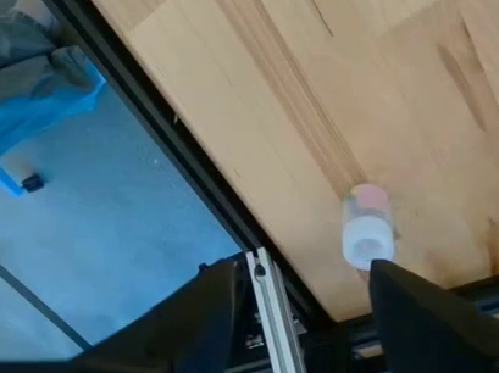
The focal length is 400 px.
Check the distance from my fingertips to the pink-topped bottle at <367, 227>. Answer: 14.8 cm
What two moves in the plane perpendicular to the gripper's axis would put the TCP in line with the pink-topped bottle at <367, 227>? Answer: right by 5.1 cm, down by 4.4 cm
